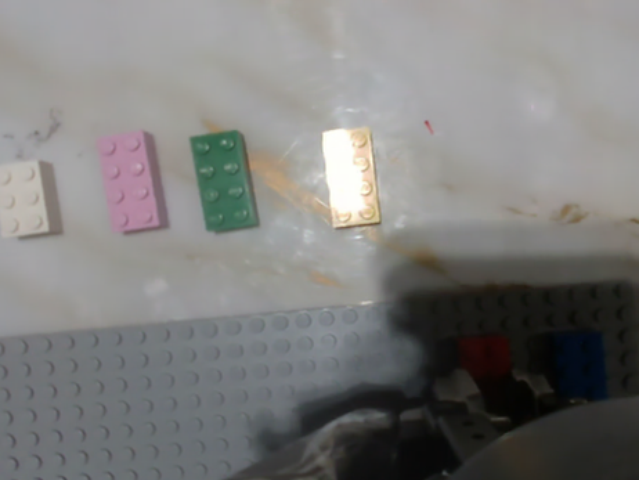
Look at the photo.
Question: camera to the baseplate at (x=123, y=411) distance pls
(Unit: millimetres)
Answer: ~216 millimetres

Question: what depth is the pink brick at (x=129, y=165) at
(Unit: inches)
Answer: ~8 inches

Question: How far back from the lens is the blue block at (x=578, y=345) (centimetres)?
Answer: ~21 centimetres

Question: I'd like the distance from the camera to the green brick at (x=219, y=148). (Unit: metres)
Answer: ~0.21 metres

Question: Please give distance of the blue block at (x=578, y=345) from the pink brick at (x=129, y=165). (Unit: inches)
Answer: ~6 inches

